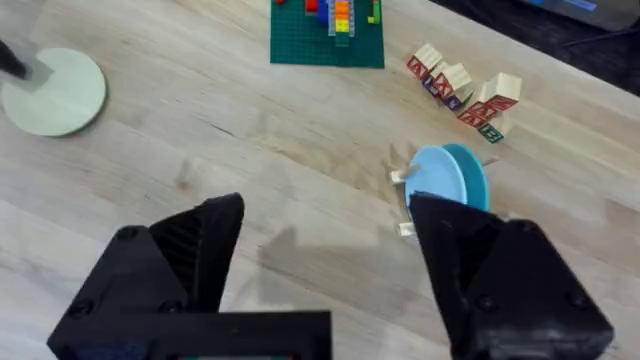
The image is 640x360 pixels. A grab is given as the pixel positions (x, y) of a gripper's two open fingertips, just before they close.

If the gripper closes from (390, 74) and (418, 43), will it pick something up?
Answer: No

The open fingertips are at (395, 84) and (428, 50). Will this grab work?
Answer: No

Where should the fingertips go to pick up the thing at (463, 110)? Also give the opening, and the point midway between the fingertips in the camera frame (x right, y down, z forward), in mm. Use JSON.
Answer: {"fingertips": [[425, 97], [456, 59]], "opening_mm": 76, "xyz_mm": [157, -130, 492]}

